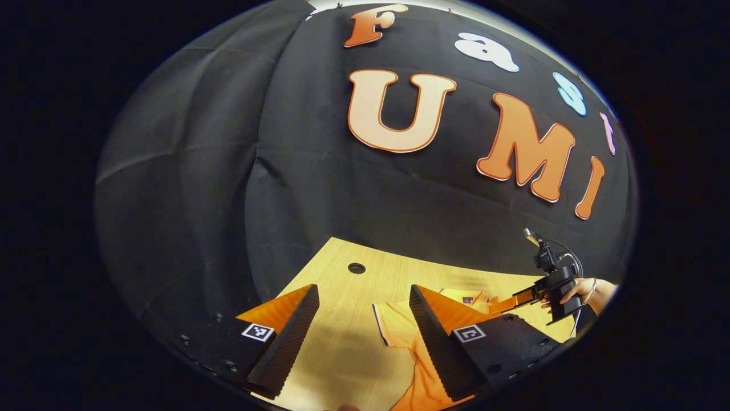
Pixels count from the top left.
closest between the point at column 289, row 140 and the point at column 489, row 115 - The point at column 489, row 115.
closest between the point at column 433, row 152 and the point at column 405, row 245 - The point at column 433, row 152.
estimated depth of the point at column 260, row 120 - 46.6 centimeters.
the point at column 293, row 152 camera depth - 54.2 centimeters.
